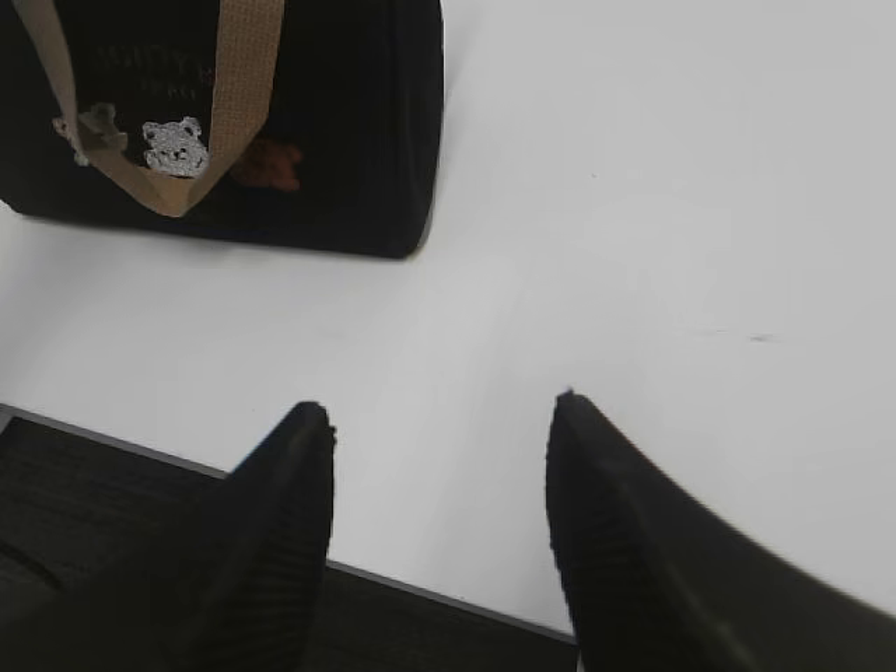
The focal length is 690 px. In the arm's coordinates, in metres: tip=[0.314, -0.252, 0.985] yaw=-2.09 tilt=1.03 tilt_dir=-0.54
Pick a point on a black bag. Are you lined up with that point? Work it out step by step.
Black bag: pixel (350, 126)
Going straight down, the gripper lands at: (424, 649)
Error right in the picture ≈ -0.038 m
Error up in the picture ≈ 0.221 m
Picture right, in the arm's axes = (cos(yaw), sin(yaw)) = (cos(-2.09), sin(-2.09)) = (-0.496, -0.868)
Picture up, in the arm's axes = (-sin(yaw), cos(yaw)) = (0.868, -0.496)
Move = error right × picture right + error up × picture up = -0.038 × (-0.496, -0.868) + 0.221 × (0.868, -0.496) = (0.211, -0.077) m
New position = tip + move = (0.314, -0.252) + (0.211, -0.077) = (0.525, -0.329) m
Distance to move = √(0.211² + (-0.077)²) = 0.225 m
Lined up (within 0.02 m)? 0.225 ≥ 0.02, so no
